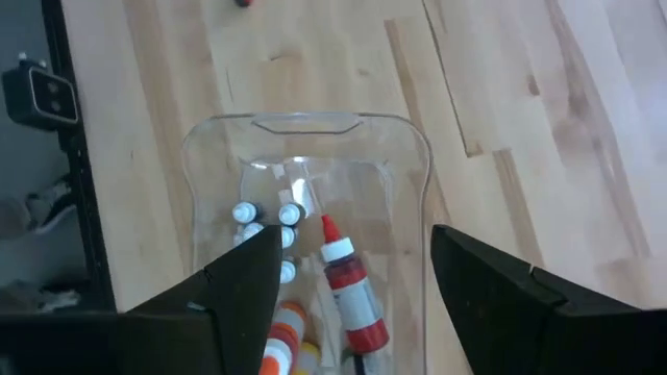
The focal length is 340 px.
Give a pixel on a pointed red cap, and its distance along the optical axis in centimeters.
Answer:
[330,229], 29.9 centimeters

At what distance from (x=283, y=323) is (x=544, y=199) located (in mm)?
265

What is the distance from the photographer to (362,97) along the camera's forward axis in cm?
33.4

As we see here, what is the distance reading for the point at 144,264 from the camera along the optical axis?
32.2cm

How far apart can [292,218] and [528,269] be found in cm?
22.5

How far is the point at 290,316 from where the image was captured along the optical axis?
279 millimetres

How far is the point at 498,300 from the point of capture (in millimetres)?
73

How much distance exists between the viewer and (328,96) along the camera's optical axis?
1.097 feet

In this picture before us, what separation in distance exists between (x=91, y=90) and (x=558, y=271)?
488 mm

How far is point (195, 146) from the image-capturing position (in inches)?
13.07

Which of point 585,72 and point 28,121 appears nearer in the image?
point 28,121

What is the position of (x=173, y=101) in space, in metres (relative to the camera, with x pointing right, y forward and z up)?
(-0.157, 0.336, 0.083)

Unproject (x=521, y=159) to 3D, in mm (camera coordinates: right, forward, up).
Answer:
(183, 326, 25)

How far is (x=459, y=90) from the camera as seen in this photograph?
0.333 m

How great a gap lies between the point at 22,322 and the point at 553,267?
37.7cm

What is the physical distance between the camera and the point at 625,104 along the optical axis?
0.329m

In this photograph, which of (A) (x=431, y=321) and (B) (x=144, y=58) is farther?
(B) (x=144, y=58)
